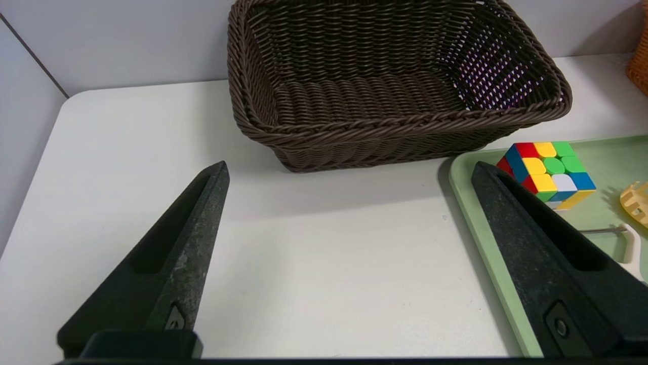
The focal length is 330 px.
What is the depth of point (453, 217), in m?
0.326
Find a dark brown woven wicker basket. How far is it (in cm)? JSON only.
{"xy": [394, 127], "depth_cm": 25.6}
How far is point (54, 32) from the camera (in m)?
0.347
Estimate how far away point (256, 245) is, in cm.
30.4
